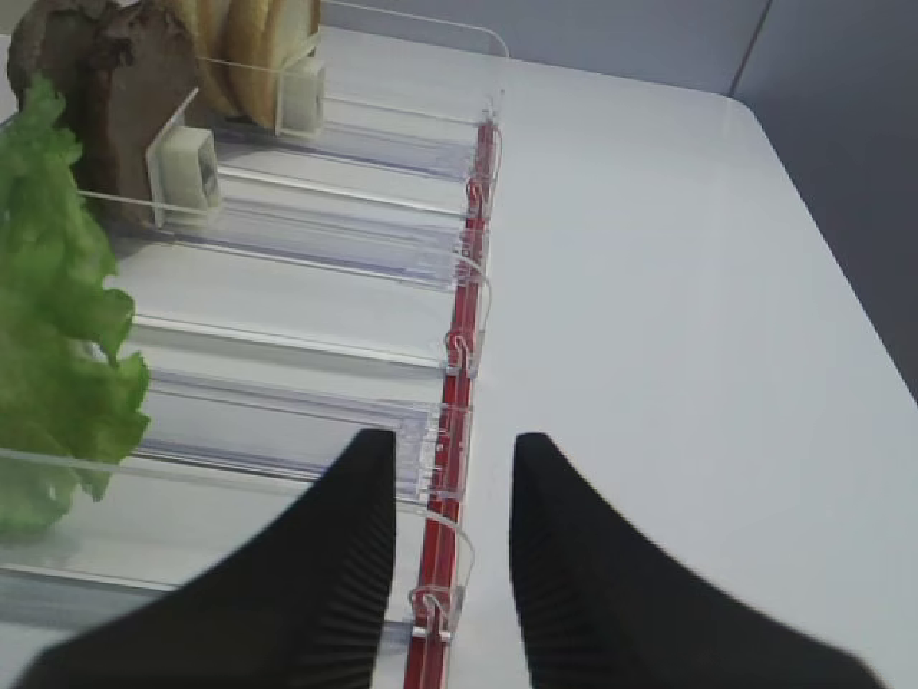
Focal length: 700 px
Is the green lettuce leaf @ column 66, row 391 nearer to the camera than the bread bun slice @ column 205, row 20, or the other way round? the green lettuce leaf
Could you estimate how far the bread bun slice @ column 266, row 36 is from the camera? 34.2 cm
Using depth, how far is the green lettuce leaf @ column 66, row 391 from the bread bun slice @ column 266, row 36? 22.2 cm
